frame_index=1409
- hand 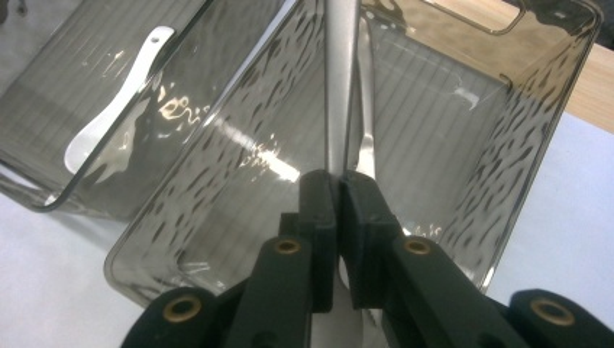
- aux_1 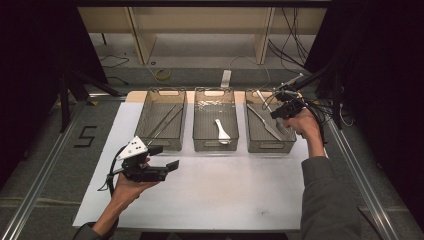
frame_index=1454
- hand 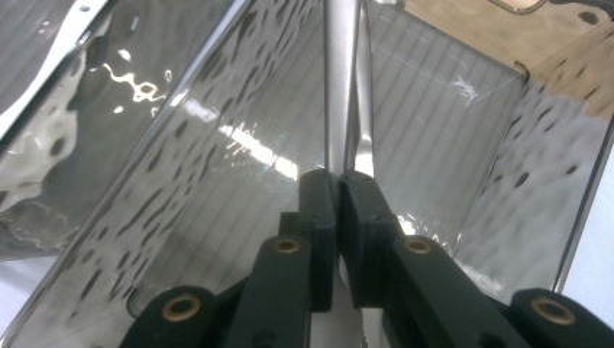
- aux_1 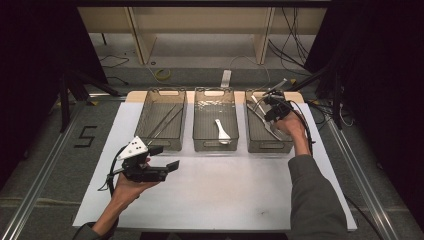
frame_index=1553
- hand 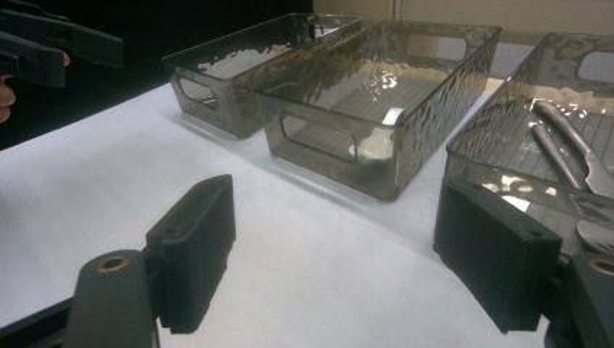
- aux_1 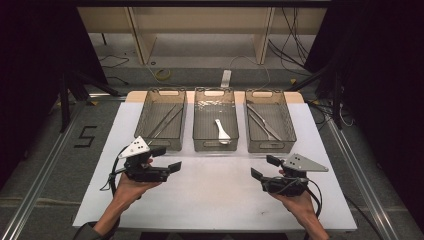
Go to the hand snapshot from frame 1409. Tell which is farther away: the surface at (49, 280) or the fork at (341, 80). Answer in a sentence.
The surface at (49, 280) is farther.
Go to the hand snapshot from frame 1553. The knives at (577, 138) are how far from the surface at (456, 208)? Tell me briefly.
Close to 29.3 centimeters.
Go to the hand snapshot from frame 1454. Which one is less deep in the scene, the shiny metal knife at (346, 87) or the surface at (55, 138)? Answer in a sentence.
I'd say the shiny metal knife at (346, 87).
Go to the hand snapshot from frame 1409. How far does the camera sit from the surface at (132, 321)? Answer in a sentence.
I'd estimate 20.8 centimeters.
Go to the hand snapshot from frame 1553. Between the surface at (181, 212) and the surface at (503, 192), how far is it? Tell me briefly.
Close to 17.5 centimeters.
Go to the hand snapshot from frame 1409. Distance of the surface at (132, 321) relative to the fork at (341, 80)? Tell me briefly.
Estimated: 21.4 centimeters.
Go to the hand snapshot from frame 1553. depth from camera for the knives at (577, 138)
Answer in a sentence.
That's 29.0 centimeters.
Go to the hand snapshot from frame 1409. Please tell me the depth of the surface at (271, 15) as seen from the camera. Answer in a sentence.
It's roughly 25.4 centimeters from the lens.
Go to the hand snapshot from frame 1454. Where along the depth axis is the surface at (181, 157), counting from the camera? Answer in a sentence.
Its depth is about 13.6 centimeters.
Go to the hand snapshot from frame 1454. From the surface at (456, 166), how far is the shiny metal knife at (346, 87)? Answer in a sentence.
It's about 14.3 centimeters.
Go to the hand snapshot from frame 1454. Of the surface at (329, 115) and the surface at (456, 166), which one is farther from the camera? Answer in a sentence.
It would be the surface at (456, 166).
